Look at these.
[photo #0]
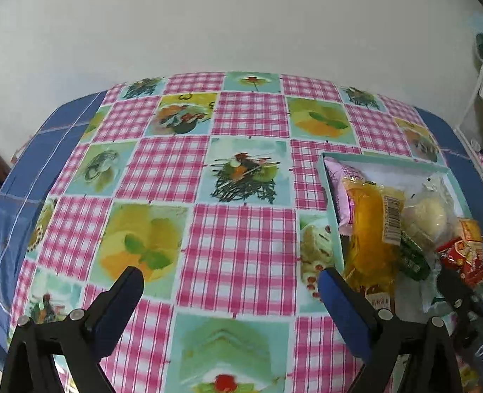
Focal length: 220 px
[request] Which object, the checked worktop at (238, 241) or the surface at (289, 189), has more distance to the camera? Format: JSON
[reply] {"result": "surface at (289, 189)"}
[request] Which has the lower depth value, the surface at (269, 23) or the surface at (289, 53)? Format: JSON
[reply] {"result": "surface at (269, 23)"}
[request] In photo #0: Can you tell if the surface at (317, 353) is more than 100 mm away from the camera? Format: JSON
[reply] {"result": true}
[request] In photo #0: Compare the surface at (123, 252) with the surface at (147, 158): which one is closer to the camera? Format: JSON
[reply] {"result": "surface at (123, 252)"}
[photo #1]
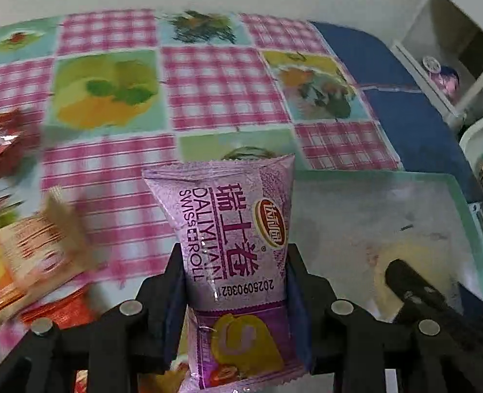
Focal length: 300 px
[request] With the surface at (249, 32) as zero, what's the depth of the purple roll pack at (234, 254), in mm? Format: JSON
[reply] {"result_mm": -255}
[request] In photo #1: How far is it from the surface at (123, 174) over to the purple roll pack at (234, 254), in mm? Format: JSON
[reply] {"result_mm": 165}
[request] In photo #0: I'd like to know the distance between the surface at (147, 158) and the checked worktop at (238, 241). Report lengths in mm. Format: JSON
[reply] {"result_mm": 190}
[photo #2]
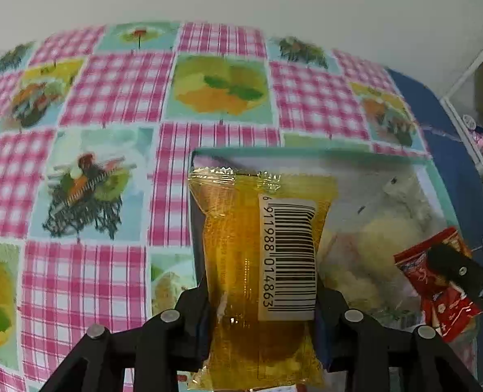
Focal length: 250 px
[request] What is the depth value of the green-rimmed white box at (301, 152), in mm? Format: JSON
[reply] {"result_mm": 215}
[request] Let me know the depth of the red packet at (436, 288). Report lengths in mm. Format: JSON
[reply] {"result_mm": 129}
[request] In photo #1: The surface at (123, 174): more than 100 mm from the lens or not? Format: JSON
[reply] {"result": true}
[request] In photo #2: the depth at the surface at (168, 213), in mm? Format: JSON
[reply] {"result_mm": 195}
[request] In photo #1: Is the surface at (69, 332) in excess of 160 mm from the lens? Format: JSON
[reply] {"result": false}
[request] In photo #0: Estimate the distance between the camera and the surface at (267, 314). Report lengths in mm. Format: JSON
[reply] {"result_mm": 187}
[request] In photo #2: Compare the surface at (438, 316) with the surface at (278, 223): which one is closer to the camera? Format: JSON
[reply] {"result": "surface at (278, 223)"}
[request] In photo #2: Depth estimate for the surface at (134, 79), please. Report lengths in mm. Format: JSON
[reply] {"result_mm": 248}
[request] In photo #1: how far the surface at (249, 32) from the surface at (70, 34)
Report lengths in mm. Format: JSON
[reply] {"result_mm": 231}
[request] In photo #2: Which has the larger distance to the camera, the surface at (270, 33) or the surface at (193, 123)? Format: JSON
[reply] {"result": "surface at (270, 33)"}
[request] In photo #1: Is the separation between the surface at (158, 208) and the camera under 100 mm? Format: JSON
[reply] {"result": false}
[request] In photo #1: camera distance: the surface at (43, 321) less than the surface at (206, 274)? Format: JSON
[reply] {"result": true}
